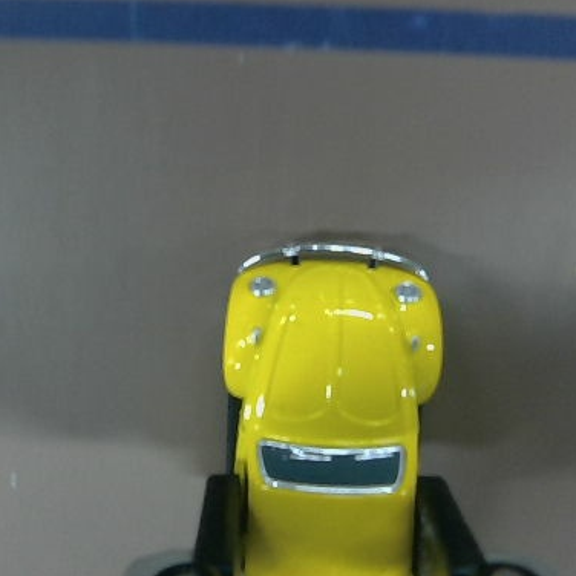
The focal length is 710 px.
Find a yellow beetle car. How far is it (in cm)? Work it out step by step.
Location: (334, 324)
Edge pixels: (236, 436), (417, 436)
Apparent size = 417 − 236 = 181 px
Actual size ≈ 3.6 cm
Depth = focal length × actual size ÷ apparent size = 710 × 3.6 ÷ 181 = 14.1 cm
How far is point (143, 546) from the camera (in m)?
0.183
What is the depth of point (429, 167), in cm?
16.6
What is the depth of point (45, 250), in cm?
17.1
